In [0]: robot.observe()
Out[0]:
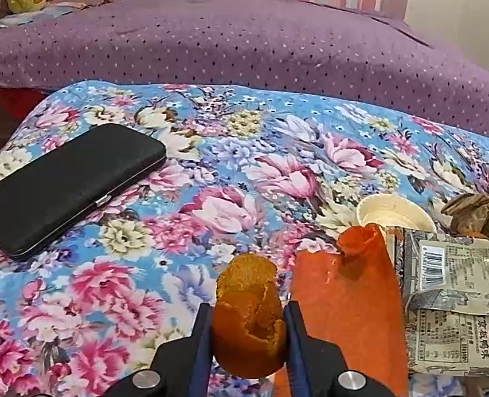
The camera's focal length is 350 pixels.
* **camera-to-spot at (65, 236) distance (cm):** 21
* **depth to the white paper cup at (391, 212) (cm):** 24
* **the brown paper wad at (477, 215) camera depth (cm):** 22
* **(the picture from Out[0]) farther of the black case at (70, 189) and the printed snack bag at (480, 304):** black case
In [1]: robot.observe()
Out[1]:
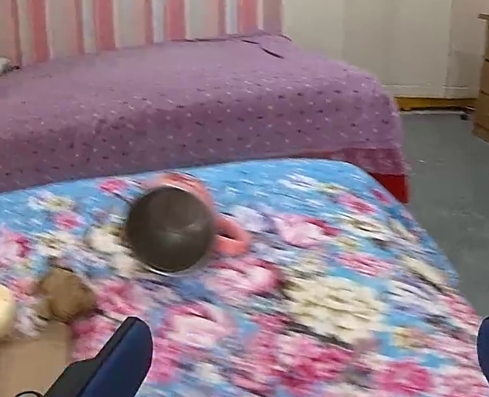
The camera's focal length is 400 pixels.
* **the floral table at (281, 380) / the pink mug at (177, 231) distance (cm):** 15
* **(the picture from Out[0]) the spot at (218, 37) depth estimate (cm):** 88
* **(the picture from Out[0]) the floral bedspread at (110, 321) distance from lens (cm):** 16
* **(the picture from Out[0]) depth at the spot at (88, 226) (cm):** 22
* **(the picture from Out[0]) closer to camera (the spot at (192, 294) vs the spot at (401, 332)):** spot at (401, 332)
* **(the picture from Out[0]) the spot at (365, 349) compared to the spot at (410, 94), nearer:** spot at (365, 349)
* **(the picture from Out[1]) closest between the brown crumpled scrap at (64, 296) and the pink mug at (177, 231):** brown crumpled scrap
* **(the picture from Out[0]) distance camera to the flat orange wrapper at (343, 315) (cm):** 17
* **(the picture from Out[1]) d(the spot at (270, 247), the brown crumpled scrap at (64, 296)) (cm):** 17
